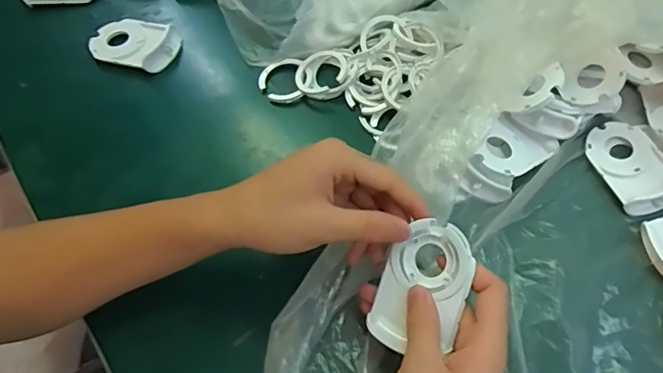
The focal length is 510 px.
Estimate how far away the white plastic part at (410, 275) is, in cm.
32.4
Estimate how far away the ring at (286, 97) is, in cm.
48.2
